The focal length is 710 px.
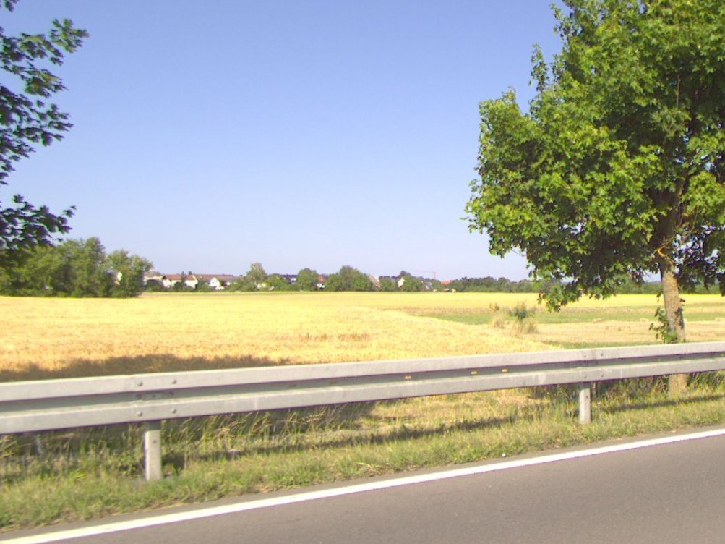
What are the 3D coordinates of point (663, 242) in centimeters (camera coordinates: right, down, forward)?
(510, -47, 1157)

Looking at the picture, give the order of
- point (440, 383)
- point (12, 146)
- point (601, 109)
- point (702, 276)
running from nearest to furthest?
point (440, 383), point (12, 146), point (601, 109), point (702, 276)

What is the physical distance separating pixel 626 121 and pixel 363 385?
21.4ft

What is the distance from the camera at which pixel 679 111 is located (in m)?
9.85

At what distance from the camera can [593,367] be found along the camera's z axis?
676cm

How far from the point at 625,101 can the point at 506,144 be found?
7.31 feet

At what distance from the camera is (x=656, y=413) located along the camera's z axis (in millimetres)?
6774

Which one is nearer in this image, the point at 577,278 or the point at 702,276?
the point at 577,278

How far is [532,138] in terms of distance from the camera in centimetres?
1074

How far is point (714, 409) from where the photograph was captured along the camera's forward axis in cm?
698

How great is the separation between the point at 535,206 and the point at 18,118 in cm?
721

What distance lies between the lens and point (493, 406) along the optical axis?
1536 cm

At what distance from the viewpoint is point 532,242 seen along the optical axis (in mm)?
11371

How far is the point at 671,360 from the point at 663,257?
197 inches

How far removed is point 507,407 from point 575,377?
349 inches

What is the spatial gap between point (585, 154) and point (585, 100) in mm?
751

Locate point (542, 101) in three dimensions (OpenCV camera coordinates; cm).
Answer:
(270, -244, 1037)

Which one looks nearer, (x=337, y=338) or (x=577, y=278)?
(x=577, y=278)

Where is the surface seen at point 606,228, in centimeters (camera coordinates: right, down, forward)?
(355, -60, 996)

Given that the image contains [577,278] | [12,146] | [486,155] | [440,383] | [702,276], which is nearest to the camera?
[440,383]

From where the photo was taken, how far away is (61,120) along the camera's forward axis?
9.71 m

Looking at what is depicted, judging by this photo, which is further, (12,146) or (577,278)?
(577,278)

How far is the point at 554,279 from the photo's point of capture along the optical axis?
1092cm
